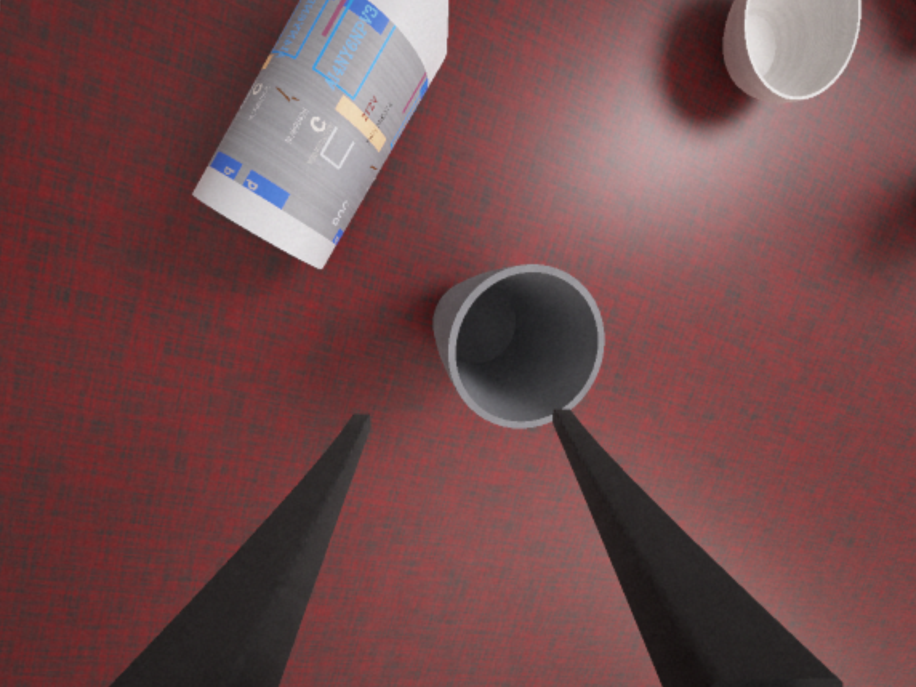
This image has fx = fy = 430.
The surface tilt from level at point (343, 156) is 34 deg.
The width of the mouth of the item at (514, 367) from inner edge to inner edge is 70 mm.
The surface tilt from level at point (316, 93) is 4 deg.
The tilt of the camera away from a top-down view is 17 deg.
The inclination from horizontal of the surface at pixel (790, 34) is 44 deg.
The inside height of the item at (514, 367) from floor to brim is 87 mm.
